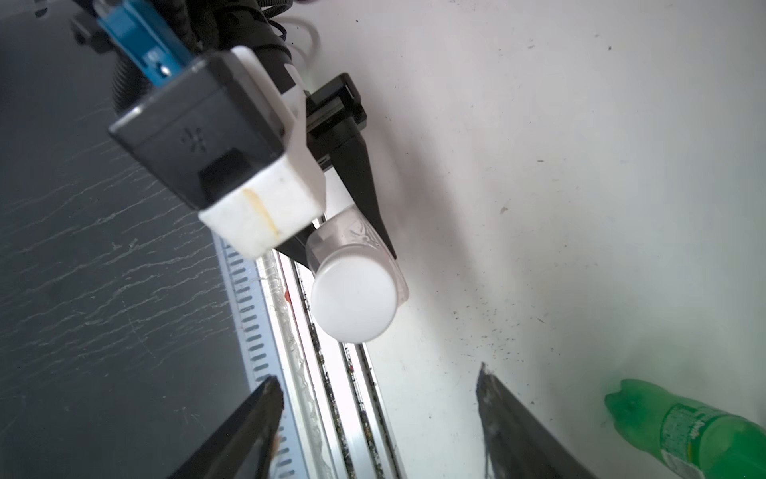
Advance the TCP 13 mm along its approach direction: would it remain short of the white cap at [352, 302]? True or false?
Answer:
True.
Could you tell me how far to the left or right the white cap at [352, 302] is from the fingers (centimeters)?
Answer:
Left: 1.3 cm.
